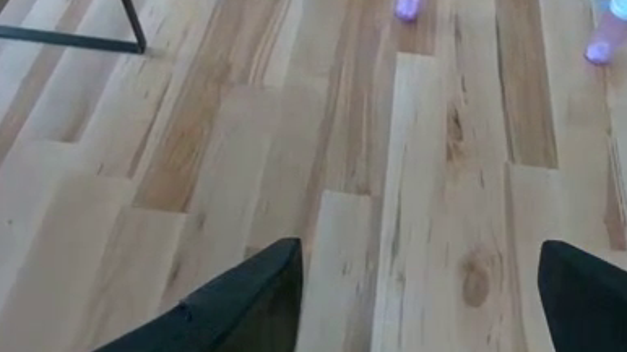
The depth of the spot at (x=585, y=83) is 42cm.
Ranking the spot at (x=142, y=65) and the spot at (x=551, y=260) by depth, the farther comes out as the spot at (x=142, y=65).
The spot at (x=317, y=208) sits 37cm from the camera.
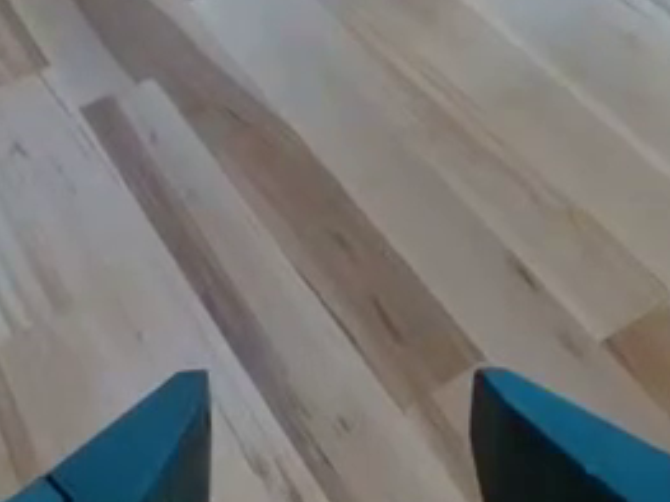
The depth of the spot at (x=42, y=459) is 31cm.
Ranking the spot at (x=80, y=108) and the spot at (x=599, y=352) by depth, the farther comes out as the spot at (x=80, y=108).
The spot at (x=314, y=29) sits 46cm from the camera.
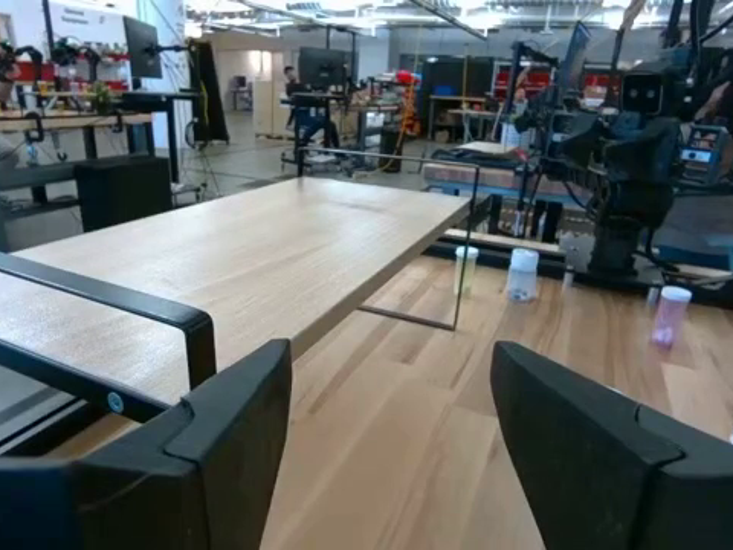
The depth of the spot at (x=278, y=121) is 466cm.
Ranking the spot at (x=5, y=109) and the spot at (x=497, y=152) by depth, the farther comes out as the spot at (x=5, y=109).
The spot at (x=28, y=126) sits 274cm from the camera.
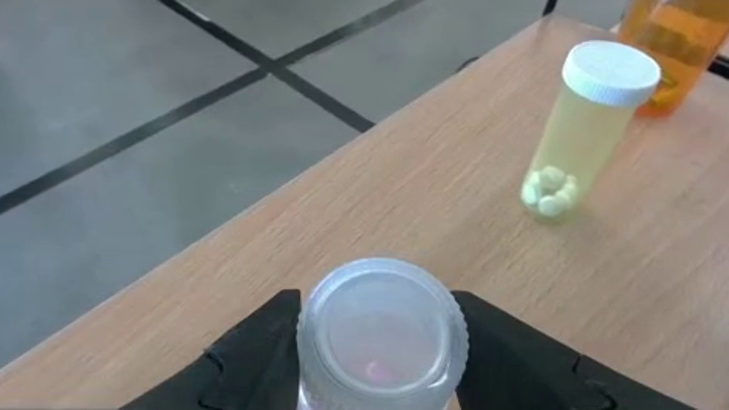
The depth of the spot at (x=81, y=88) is 183cm.
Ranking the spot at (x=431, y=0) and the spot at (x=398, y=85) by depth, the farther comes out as the spot at (x=431, y=0).
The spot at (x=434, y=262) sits 17cm from the camera.
